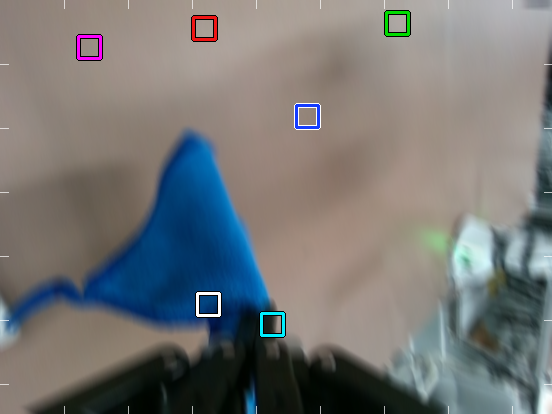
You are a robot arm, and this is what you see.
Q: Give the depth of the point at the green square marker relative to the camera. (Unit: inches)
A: 28.0 inches.
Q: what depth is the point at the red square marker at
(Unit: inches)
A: 18.3 inches.
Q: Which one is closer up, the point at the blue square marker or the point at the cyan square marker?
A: The point at the cyan square marker.
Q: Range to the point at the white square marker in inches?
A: 5.7 inches.
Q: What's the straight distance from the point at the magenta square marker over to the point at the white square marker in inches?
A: 15.2 inches.
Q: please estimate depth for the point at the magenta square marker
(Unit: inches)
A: 15.3 inches.
